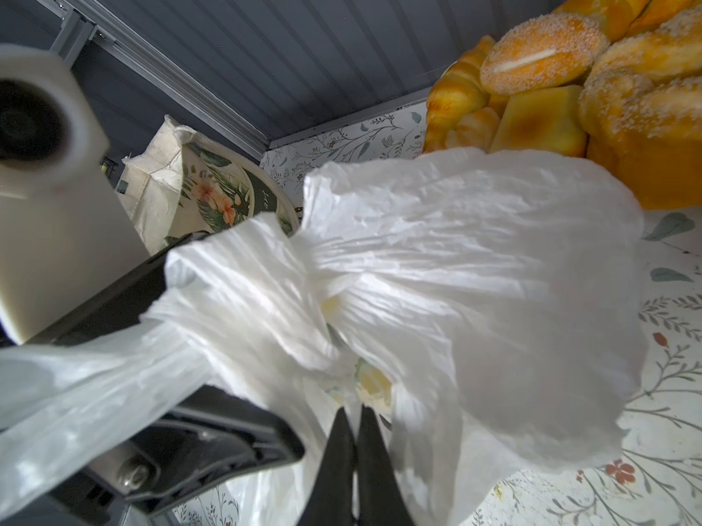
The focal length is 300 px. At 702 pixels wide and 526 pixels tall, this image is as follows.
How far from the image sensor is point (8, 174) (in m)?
0.085

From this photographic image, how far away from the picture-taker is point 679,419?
205 mm

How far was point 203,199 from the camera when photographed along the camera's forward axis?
1.022 ft

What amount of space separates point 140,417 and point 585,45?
38.7cm

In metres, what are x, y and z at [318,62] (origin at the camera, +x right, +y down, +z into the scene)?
(-0.056, -0.327, 0.506)

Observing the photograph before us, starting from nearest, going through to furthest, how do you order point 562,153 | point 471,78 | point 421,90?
1. point 562,153
2. point 471,78
3. point 421,90

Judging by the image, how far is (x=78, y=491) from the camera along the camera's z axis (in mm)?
104

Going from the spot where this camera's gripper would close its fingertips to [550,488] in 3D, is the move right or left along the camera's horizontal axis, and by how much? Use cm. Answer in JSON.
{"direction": "right", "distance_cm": 15.9}

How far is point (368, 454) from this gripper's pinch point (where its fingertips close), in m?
0.024

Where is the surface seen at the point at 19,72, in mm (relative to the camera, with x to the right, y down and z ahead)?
(-90, -49, 81)

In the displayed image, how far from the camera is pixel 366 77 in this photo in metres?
0.507

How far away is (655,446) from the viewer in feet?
0.681

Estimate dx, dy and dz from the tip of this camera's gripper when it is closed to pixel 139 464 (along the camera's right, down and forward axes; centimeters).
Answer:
(-7.1, 1.4, 0.5)

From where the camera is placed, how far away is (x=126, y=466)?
9.9cm

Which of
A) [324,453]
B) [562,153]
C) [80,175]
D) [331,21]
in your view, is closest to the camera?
[324,453]

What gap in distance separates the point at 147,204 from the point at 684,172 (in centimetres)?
59.1

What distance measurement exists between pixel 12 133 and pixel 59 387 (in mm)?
68

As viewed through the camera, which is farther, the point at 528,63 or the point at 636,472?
the point at 528,63

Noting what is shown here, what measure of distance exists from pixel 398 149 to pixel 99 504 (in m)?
0.459

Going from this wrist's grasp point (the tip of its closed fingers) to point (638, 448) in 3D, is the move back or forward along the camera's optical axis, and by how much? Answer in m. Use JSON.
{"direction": "forward", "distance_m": 0.117}

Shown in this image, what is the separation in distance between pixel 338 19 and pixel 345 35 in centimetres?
2.4

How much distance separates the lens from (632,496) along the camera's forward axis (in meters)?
0.208

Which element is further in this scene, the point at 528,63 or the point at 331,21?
the point at 331,21

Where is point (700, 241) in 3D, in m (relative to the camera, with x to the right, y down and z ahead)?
(0.272, -0.016, 0.223)

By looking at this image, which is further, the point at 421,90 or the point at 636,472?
the point at 421,90

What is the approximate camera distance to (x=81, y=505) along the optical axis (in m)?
0.104

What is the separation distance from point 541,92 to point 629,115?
0.100 m
